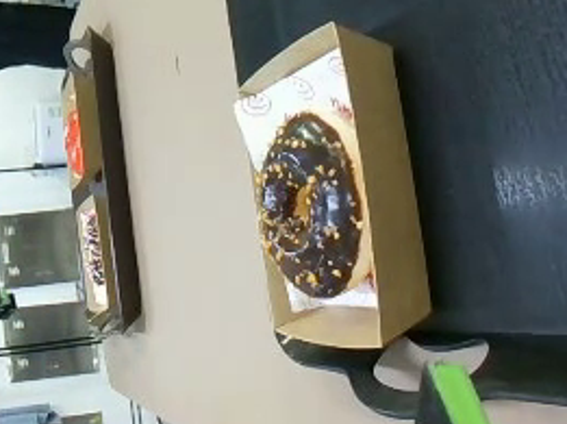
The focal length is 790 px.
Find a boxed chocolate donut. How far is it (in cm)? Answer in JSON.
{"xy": [322, 127], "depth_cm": 35.9}
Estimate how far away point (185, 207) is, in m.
0.704
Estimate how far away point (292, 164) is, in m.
0.390
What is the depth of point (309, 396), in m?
0.481
